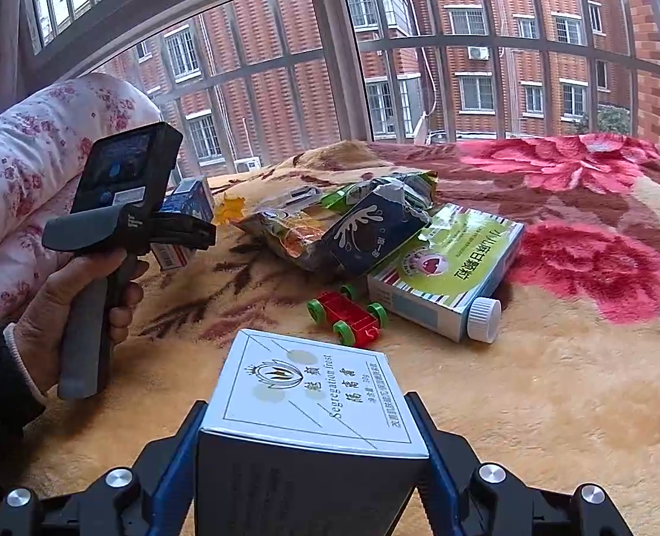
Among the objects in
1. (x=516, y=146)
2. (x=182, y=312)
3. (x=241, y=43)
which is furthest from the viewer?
(x=241, y=43)

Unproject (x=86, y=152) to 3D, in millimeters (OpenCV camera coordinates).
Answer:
(-436, -228, 541)

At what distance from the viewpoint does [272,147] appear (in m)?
0.86

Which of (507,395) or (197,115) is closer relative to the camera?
(507,395)

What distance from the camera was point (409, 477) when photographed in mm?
86

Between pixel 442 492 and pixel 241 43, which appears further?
pixel 241 43

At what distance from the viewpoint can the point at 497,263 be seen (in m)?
0.28

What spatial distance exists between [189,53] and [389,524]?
38.87 inches

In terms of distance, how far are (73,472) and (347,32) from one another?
0.70m

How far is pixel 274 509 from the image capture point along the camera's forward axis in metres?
0.09

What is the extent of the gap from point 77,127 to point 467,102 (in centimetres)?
75.8

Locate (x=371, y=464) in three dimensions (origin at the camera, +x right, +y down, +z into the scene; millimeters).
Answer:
(11, 50, 84)

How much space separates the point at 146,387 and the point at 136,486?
192 millimetres

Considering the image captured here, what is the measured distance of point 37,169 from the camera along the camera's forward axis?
0.43 metres

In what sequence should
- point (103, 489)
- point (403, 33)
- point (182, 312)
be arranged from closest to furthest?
point (103, 489)
point (182, 312)
point (403, 33)

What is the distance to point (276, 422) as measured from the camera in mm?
88

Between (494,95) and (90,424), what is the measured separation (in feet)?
2.71

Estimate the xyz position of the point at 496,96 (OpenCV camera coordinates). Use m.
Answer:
(0.347, -0.366, 0.648)

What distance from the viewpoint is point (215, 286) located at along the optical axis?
363 mm

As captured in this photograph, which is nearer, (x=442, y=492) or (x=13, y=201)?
(x=442, y=492)

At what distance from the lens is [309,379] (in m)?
0.11

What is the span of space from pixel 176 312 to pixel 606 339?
0.39 metres

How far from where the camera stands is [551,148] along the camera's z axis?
53.2 cm
